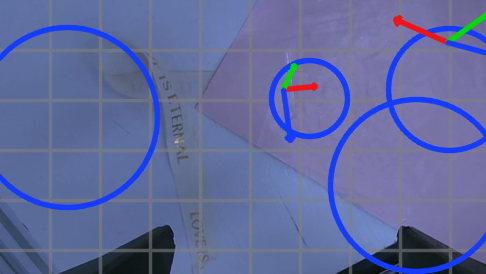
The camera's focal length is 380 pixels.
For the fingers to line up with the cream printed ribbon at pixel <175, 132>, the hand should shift 3.6 inches to the left.
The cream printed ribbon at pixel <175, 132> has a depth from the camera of 12.3 inches.
